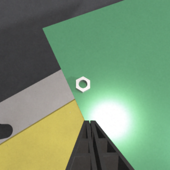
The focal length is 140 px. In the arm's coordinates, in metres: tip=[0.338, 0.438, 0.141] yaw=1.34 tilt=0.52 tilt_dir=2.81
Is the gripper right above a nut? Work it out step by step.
Nut: at (84, 80)
Going straight down, the gripper lands at: (81, 126)
Gap right in the picture ≈ 0.005 m
Gap up in the picture ≈ 0.062 m
Picture right, in the arm's axes = (cos(yaw), sin(yaw)) = (cos(1.34), sin(1.34)) = (0.229, 0.973)
Picture up, in the arm's axes = (-sin(yaw), cos(yaw)) = (-0.973, 0.229)
Move = gap right * picture right + gap up * picture up = 0.005 * (0.229, 0.973) + 0.062 * (-0.973, 0.229) = (-0.059, 0.019) m
Target = tip + move = (0.338, 0.438) + (-0.059, 0.019) = (0.279, 0.457) m
Length of the move = sqrt((-0.059)^2 + 0.019^2) = 0.062 m
Lined up (within 0.02 m)? 0.062 >= 0.02, so no
